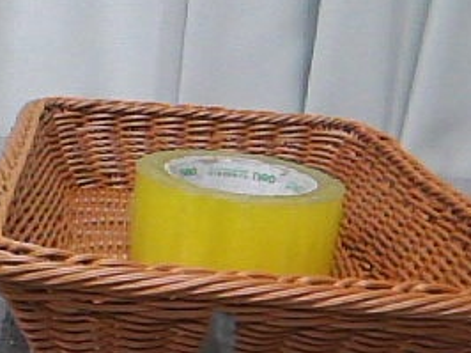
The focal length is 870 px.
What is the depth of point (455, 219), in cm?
43.6
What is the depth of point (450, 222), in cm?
43.9
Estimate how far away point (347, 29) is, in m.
0.759
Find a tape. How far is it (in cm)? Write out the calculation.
Position in the image: (238, 211)
Opposite edges: (132, 204), (340, 220)
Apparent size = √((340 − 132)² + (220 − 204)²) = 209 px
True size ≈ 10.6 cm
Distance = focal length × true size ÷ apparent size = 870 × 10.6 ÷ 209 = 44.1 cm
